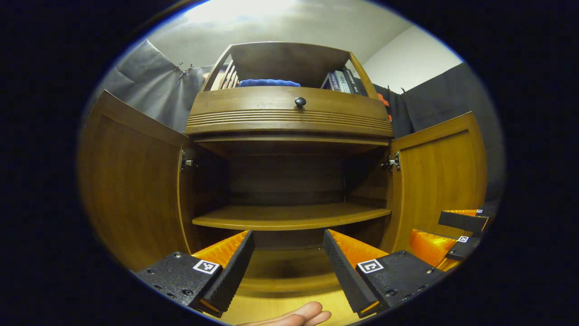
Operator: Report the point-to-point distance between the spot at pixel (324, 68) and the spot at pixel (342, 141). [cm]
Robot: 55.1 cm.
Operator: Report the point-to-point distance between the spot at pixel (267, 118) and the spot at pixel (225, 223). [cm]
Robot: 27.4 cm.
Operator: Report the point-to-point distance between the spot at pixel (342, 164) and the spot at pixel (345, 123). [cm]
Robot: 38.9 cm.
